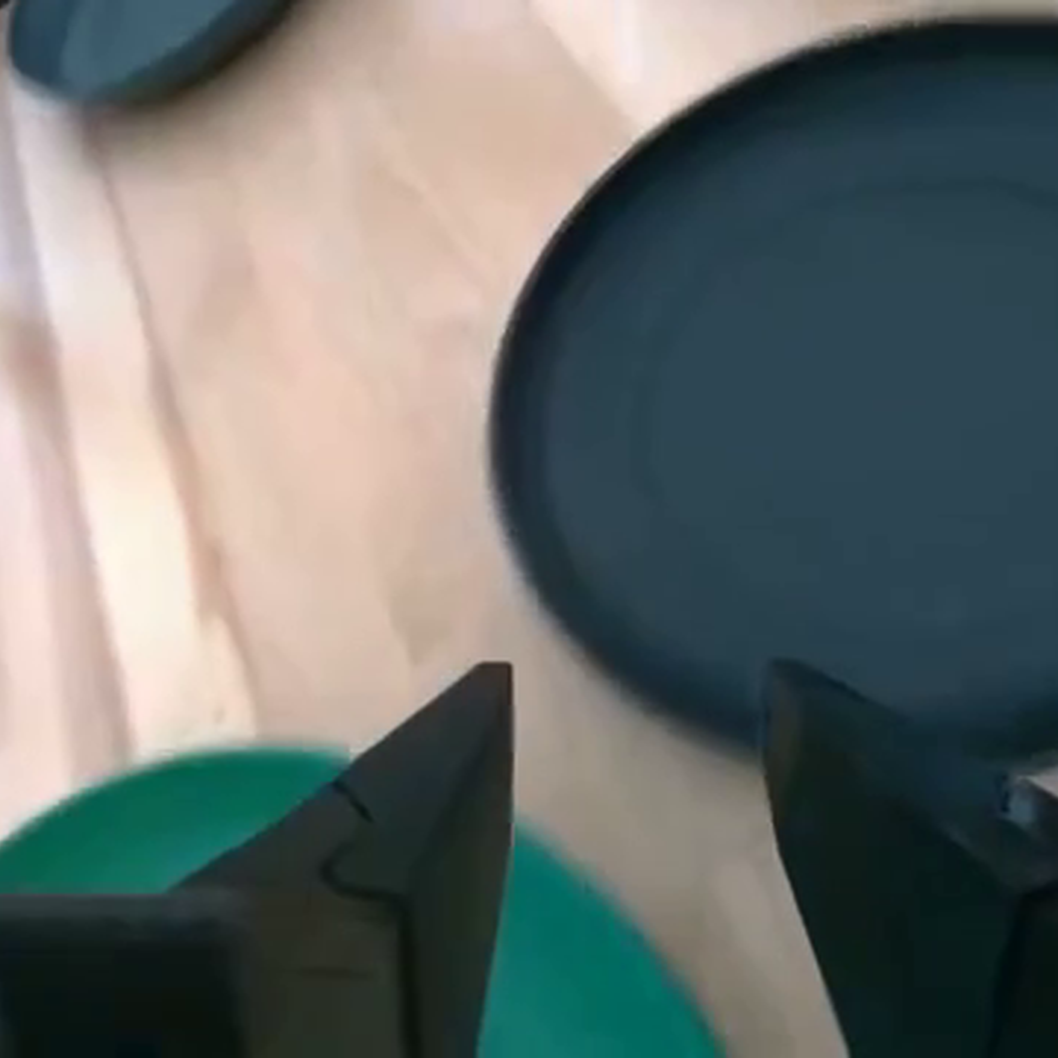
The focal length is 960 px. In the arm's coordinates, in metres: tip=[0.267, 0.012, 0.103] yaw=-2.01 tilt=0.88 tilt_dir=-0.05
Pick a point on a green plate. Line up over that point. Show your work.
Green plate: at (586, 997)
Going straight down, the gripper lands at: (814, 827)
Offset right in the picture ≈ -0.043 m
Offset up in the picture ≈ -0.032 m
Picture right, in the arm's axes = (cos(yaw), sin(yaw)) = (cos(-2.01), sin(-2.01)) = (-0.425, -0.905)
Picture up, in the arm's axes = (-sin(yaw), cos(yaw)) = (0.905, -0.425)
Move = offset right × picture right + offset up × picture up = -0.043 × (-0.425, -0.905) + (-0.032) × (0.905, -0.425) = (-0.011, 0.053) m
Goal = tip + move = (0.267, 0.012) + (-0.011, 0.053) = (0.256, 0.065) m
Length of the move = √((-0.011)² + 0.053²) = 0.054 m
Lined up before the move (within 0.02 m)? 0.054 ≥ 0.02, so no
